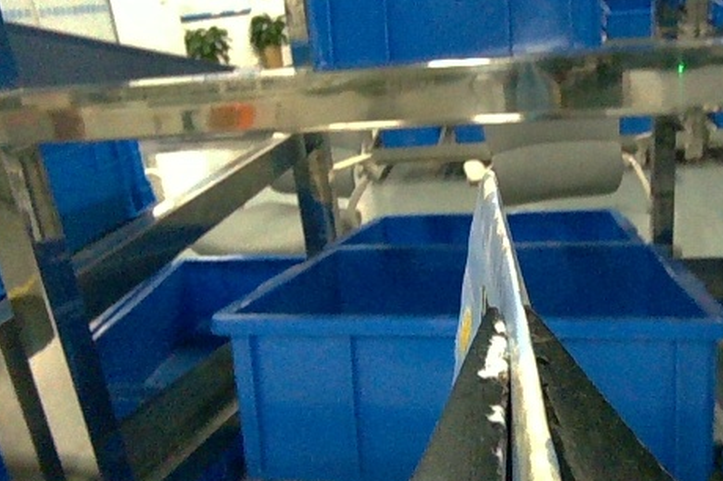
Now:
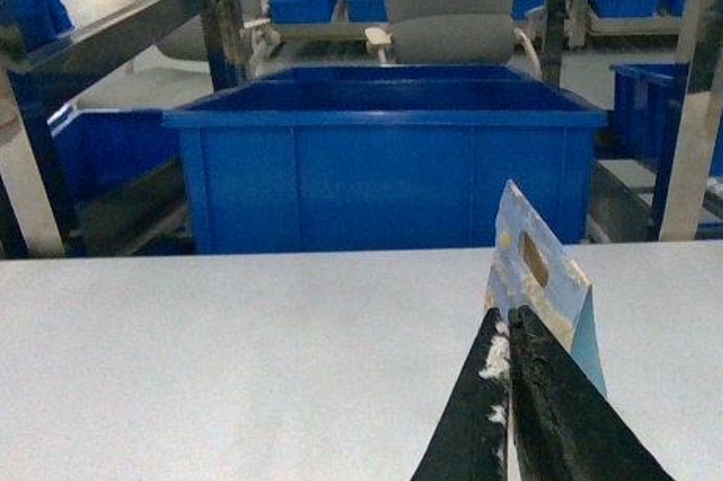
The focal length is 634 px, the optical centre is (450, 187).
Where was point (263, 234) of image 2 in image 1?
[317, 454]
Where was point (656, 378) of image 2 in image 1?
out of view
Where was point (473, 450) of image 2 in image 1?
on the gripper
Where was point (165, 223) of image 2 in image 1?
[230, 412]
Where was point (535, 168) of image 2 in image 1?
[641, 385]
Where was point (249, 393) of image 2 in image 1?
out of view
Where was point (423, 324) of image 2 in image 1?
out of view
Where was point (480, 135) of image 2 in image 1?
[569, 345]
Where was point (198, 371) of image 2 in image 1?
out of view
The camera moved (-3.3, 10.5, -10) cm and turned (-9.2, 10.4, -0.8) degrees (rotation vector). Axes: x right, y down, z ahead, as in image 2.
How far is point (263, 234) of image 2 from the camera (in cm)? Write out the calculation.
Match in image 1: (317, 454)
Lens distortion: small
Corrected for the turn = (317, 454) rotated by (9.2, -10.4, 0.8) degrees = (198, 349)
Disparity in y = 349 − 234 = 115 px
Pixels from centre = 349 − 187 = 162 px
Depth = (focal length × move down − pixels from centre × move ahead) ÷ disparity = (634 × 10.5 − 162 × (-10)) ÷ 115 = (6657 − (-1620)) ÷ 115 = 8277 ÷ 115 = 72.0 cm
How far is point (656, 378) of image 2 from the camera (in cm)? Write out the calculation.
Match in image 1: out of view, so can't triangulate
Estimated depth ≈ 48.6 cm
